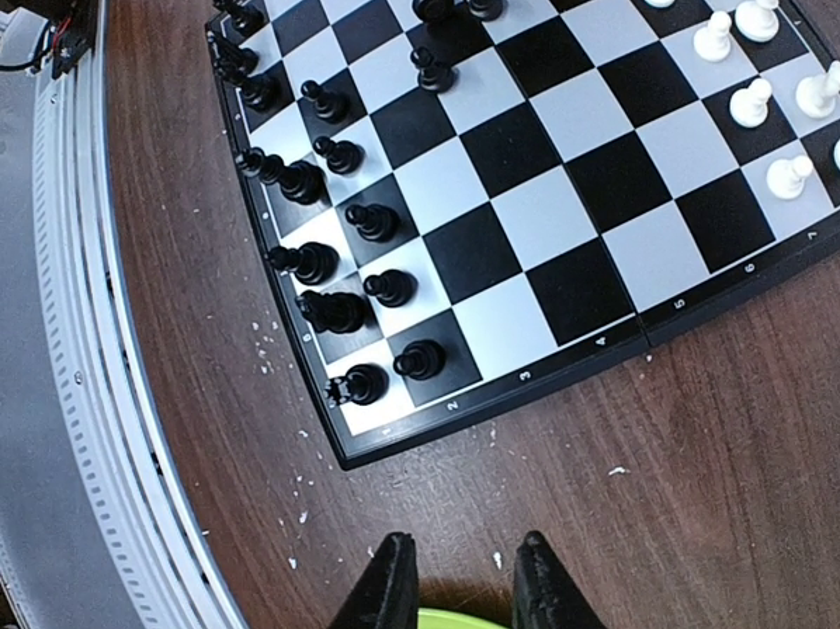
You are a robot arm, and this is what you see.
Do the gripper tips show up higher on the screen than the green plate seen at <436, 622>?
yes
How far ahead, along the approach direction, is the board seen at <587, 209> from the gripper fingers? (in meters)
0.111
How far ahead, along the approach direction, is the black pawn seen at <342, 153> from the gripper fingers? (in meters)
0.143
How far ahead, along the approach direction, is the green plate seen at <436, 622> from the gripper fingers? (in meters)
0.050
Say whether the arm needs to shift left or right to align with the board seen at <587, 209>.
right
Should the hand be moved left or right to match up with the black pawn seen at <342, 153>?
left
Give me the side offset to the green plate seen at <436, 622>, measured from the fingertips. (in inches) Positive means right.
-0.5
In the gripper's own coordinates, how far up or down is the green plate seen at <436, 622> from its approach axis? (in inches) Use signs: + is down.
5.1
